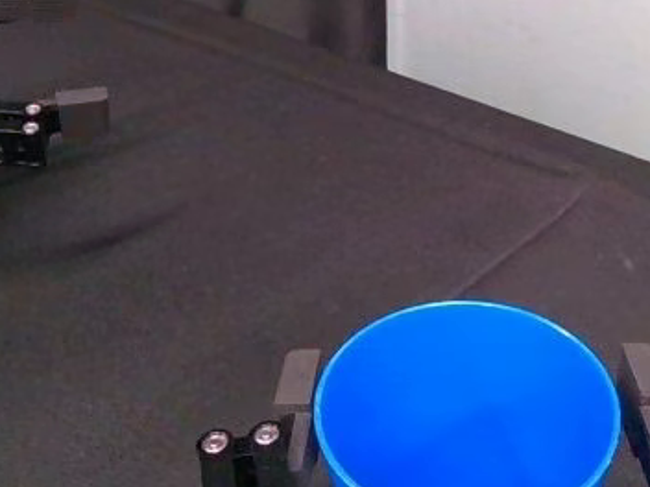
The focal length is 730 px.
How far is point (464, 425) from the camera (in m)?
0.193
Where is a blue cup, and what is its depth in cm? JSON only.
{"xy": [460, 408], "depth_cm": 19.1}
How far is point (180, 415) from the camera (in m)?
0.253
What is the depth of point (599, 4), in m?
0.712
